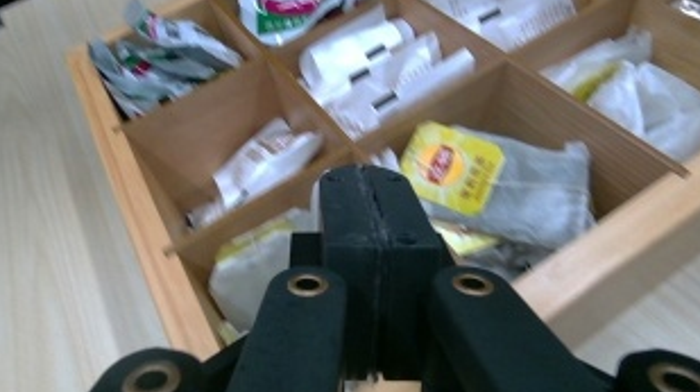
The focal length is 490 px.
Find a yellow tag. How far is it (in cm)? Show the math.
Pixel: (451, 162)
Endpoints: (407, 150), (493, 184)
Size in pixels = √((493 − 407)² + (184 − 150)²) = 92 px
Actual size ≈ 3.2 cm
Distance = focal length × actual size ÷ size in pixels = 490 × 3.2 ÷ 92 = 17.0 cm
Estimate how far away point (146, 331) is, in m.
0.225
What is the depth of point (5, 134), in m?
0.338
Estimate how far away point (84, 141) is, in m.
0.317
